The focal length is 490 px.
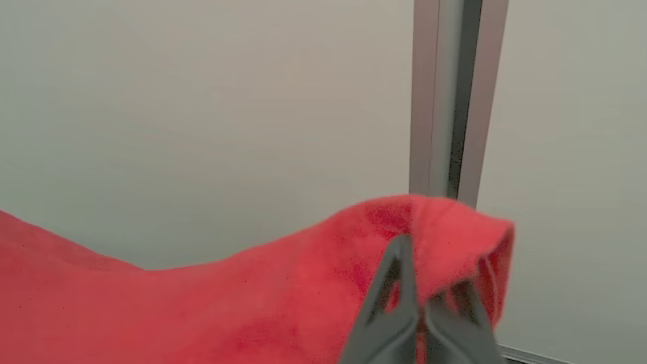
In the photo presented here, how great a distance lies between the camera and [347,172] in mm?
468

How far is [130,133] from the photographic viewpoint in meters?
0.535

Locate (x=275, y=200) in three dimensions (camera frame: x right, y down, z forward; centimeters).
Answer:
(-4.7, 1.9, 51.6)

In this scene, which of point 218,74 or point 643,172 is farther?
point 218,74

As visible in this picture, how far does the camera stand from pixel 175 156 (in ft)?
1.741

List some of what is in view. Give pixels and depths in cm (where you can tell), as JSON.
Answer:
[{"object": "hanging cloth", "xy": [323, 296]}, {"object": "garment", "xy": [39, 319]}, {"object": "vertical metal rail", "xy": [454, 30], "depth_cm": 37.5}]

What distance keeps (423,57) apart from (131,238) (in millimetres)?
418

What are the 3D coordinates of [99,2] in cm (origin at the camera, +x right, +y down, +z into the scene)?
(-18.3, -14.9, 46.4)

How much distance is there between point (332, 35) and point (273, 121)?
102mm

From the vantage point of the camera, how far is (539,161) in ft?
1.294

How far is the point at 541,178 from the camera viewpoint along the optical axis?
0.402m

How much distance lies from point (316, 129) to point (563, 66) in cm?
21.7

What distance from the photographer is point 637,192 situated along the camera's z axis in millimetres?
373

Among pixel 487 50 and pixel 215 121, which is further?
pixel 215 121

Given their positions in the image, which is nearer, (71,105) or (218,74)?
(218,74)

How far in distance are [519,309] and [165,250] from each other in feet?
1.354

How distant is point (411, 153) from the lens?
0.437 meters

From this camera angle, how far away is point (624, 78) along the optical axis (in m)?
0.334
